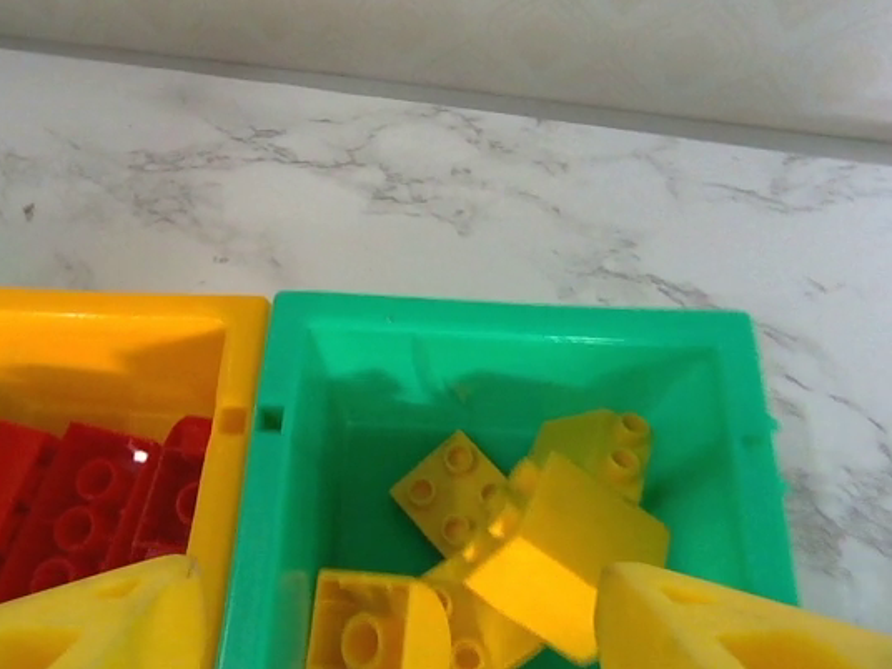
| planar gripper move to the yellow lego located at x=376, y=661 | 6 mm left / 60 mm down |
| the yellow lego located at x=376, y=661 forward distance from tips along the gripper's axis | 38 mm |
| the yellow-orange lego located at x=448, y=490 left or right of hand | right |
| the rt green bin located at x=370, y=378 forward offset from fingertips along the gripper's axis | 100 mm |
